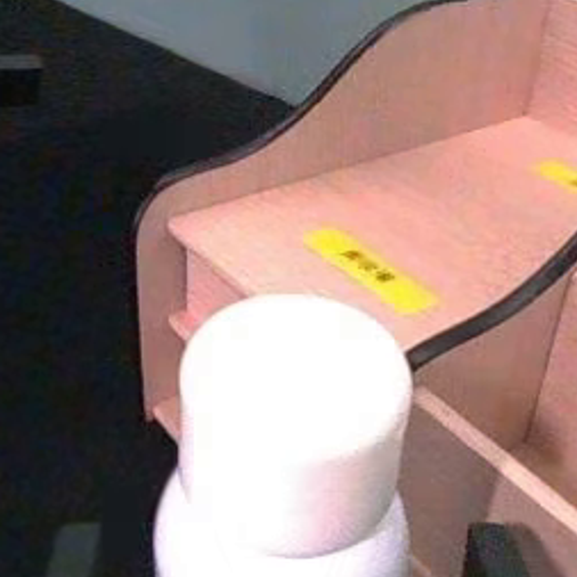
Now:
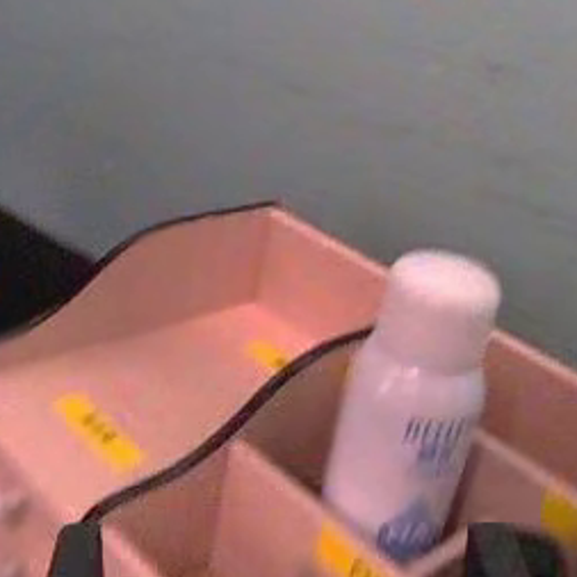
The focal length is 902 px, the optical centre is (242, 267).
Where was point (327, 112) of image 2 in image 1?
out of view
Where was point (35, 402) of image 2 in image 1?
[280, 236]
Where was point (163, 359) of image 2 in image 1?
[429, 183]
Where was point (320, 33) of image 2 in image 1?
out of view
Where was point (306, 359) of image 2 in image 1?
out of view
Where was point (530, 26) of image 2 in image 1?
out of view
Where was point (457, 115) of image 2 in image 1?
out of view
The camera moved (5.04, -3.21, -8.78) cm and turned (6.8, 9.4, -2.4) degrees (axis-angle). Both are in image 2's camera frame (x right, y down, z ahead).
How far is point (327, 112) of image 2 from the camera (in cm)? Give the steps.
Match in image 1: out of view, so can't triangulate
Estimated depth ≈ 51.0 cm
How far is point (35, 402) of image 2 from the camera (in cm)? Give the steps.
Match in image 1: (280, 236)
Lens distortion: small
Corrected for the turn = (280, 236) rotated by (-6.8, -9.4, 2.4) degrees = (130, 342)
Parallax in x = 130 - 35 = 95 px
Pixels from centre = 130 - 242 = -112 px
Depth = (focal length × move right - pixels from centre × move ahead) / parallax = (902 × 5.04 - (-112) × (-8.78)) / 95 = (4546.08 - 983.36) / 95 = 3562.72 / 95 = 37.5 cm
